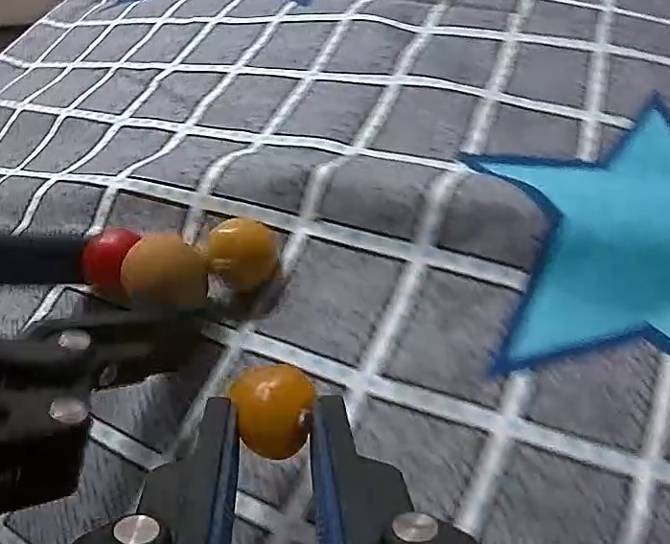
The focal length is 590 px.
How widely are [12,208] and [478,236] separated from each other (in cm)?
19.0

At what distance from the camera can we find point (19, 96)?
0.293 metres

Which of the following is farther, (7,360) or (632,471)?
(632,471)

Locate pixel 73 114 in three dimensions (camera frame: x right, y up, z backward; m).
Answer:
(-0.129, 0.079, -0.266)

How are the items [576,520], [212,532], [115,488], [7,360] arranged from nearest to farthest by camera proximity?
1. [212,532]
2. [7,360]
3. [576,520]
4. [115,488]

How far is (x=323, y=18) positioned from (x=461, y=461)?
0.721 ft

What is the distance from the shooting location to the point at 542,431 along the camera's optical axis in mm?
136

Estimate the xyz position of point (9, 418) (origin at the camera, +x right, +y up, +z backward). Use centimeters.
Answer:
(-5.4, -2.5, -8.6)

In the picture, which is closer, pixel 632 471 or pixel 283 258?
pixel 632 471

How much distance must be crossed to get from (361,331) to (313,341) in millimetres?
14

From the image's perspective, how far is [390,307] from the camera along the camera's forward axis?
167mm

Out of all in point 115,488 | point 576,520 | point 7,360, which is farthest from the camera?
point 115,488

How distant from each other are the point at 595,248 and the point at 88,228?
17.7 cm

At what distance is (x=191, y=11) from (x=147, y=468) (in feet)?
0.855

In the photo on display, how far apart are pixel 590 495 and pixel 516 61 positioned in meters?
0.171

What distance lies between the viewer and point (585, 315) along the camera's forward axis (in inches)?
5.99

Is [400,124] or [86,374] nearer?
[86,374]

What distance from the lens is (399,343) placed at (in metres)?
0.160

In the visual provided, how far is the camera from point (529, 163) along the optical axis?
19.0cm

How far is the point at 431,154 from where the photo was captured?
0.658 feet

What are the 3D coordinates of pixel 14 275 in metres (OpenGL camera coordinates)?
(-0.097, -0.001, -0.162)

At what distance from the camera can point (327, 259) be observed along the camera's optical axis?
18.1 cm

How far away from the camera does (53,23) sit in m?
0.348
